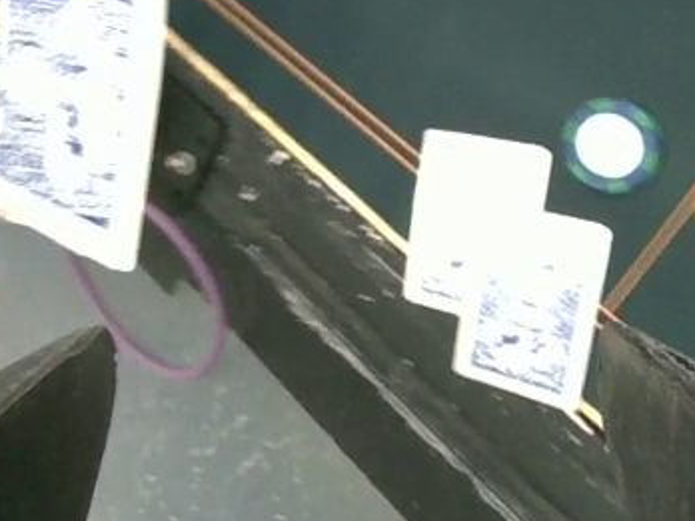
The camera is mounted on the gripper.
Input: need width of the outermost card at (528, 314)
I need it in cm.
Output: 6.3 cm.
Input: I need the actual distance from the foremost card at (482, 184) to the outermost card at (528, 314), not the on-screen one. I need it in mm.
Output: 66 mm.
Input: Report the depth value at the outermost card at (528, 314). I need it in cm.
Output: 41.2 cm.
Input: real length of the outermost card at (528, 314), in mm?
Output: 88 mm.
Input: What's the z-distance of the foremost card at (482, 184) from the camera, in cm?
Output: 42.0 cm.
